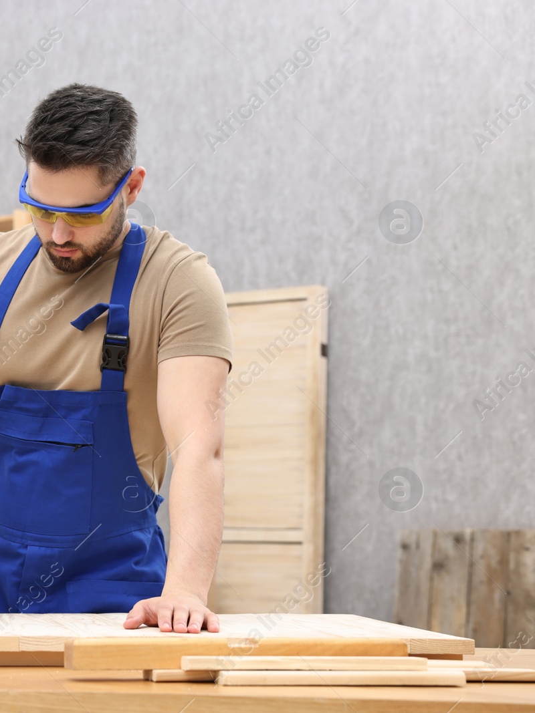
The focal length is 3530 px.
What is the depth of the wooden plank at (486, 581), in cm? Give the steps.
Edge pixels: (492, 529), (485, 647)
Real span: about 22.5 cm
Span in the image = sqrt((492 - 485)^2 + (647 - 529)^2) = 118 px
Depth = focal length * real span / span in the image = 3530 * 22.5 / 118 = 673.1 cm
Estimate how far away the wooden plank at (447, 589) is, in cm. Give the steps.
Edge pixels: (452, 531), (447, 634)
Real span: about 19.9 cm
Span in the image = sqrt((452 - 447)^2 + (634 - 531)^2) = 103 px
Depth = focal length * real span / span in the image = 3530 * 19.9 / 103 = 682.0 cm
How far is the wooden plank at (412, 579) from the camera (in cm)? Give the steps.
Edge pixels: (417, 530), (412, 626)
Real span: about 19.0 cm
Span in the image = sqrt((417 - 412)^2 + (626 - 530)^2) = 96 px
Depth = focal length * real span / span in the image = 3530 * 19.0 / 96 = 698.6 cm
